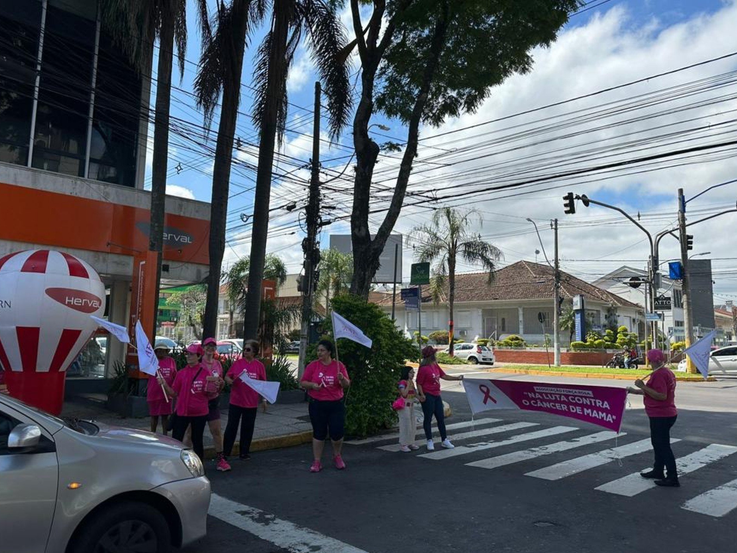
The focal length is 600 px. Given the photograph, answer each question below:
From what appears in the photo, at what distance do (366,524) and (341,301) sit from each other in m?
5.34

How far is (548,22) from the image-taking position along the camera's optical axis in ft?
43.1

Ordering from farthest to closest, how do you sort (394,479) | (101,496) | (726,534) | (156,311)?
(156,311), (394,479), (726,534), (101,496)

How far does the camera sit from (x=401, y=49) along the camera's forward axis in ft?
47.4

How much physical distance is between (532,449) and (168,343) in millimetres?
21959

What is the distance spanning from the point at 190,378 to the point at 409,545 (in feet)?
11.4

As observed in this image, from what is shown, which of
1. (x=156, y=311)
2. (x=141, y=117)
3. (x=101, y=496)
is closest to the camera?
(x=101, y=496)

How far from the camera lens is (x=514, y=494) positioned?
6.65 metres

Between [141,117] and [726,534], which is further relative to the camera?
[141,117]

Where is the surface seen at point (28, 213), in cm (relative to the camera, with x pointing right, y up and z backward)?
(-696, 128, -1218)

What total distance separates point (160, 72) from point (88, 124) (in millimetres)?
3344

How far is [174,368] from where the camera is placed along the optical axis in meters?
8.49

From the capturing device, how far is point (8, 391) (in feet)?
28.4

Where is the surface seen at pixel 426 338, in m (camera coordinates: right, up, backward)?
(4.09, -4.39, -42.12)

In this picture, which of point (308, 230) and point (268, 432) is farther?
point (308, 230)

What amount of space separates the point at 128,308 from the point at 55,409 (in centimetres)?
651

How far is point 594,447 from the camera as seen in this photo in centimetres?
951

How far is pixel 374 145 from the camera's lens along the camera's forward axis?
1353 centimetres

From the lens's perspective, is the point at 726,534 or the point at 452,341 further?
the point at 452,341

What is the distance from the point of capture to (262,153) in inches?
584

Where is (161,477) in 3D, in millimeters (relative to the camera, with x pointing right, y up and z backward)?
(-1406, -1367, -4066)

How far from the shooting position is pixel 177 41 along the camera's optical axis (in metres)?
12.6

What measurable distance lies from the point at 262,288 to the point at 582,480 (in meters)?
12.6
